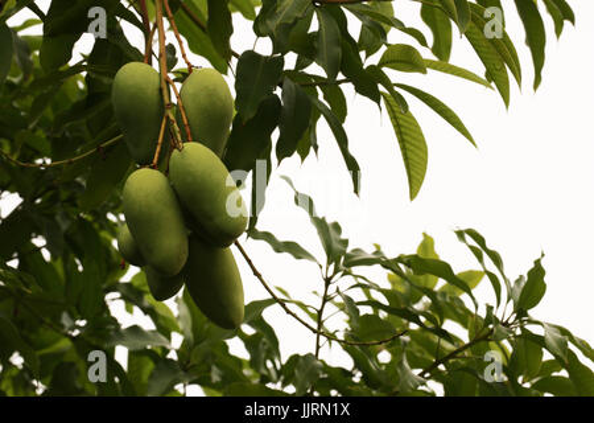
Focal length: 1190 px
Q1. Quick one: depth of the fruit stalk at pixel [181, 109]? (Unit: centimeters) No need to be exact. Digits only.
A1. 122

Q2. Estimate the extra distance from the camera to the green leaf at pixel [408, 144] compared with the green mango at pixel [156, 221]. (Unit: centimeters) No need to be exact. Digits only.
A2. 54

Q3. Out of the surface at [194, 339] and the cluster of mangoes at pixel [184, 194], which is closer in?
A3. cluster of mangoes at pixel [184, 194]

Q4. i need the depth for the surface at [366, 362]
(Unit: centimeters) No need to be exact. Digits only.
A4. 206

Q5. Any idea how far the surface at [366, 362] is from the green leaf at pixel [408, 144]? (Unit: centimeters) No need to be exact. Digits only.
A5. 50

Q6. How far is the surface at [103, 118] from where the picture was taken? (Unit: centimeters) No need to be exact. Digits only.
A6. 183

Q7. What distance is the surface at [221, 206] from the camera at? (Unit: centimeters) No need to be exact. Digits only.
A7. 117

Q8. Estimate the true distance between the cluster of mangoes at pixel [184, 194] and the fruit stalk at pixel [181, 109]. (Unit: centimeters) No need to be exact. Digits only.
A8. 10

